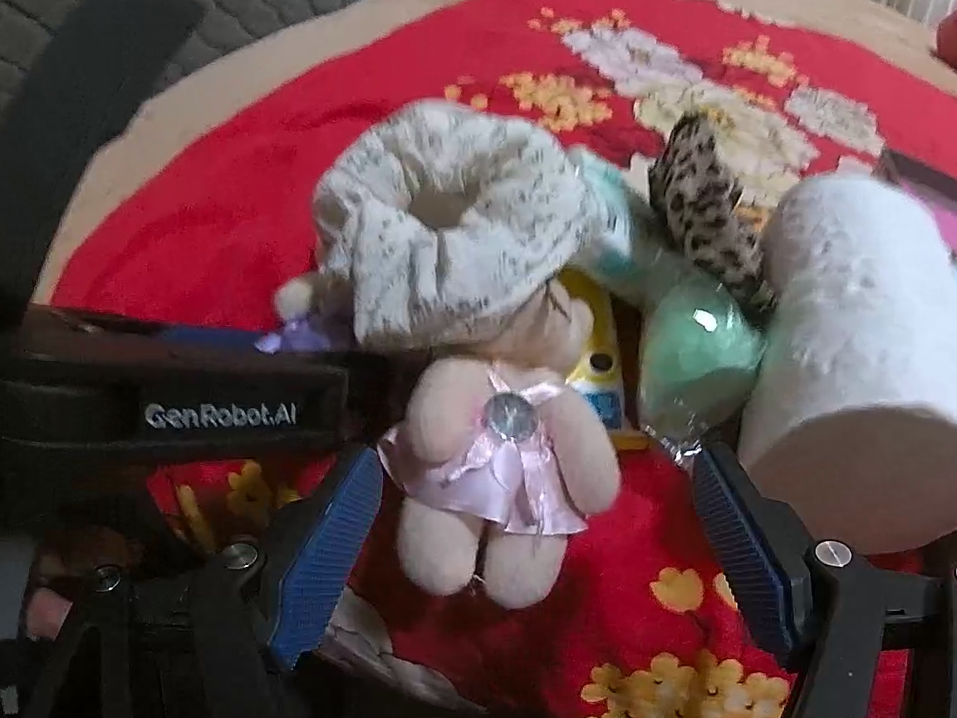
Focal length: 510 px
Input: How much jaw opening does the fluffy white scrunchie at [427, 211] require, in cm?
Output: about 8.6 cm
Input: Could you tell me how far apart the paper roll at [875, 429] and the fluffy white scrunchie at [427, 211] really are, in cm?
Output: about 16.0 cm
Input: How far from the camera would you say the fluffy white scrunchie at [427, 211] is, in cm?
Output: about 18.1 cm
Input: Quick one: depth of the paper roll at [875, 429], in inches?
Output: about 4.3 in
